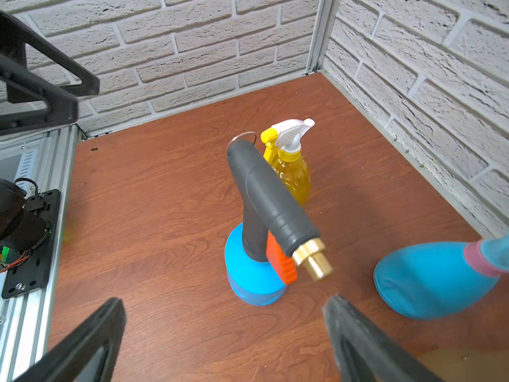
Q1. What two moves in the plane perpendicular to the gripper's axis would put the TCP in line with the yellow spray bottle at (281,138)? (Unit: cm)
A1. Shift 6.4 centimeters to the right and 2.1 centimeters up.

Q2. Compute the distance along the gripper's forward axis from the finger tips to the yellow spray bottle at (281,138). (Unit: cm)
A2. 19.8 centimeters or so.

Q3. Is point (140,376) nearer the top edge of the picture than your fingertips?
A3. No.

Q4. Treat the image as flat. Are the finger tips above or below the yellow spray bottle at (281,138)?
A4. The finger tips appear below the yellow spray bottle at (281,138) in the image.

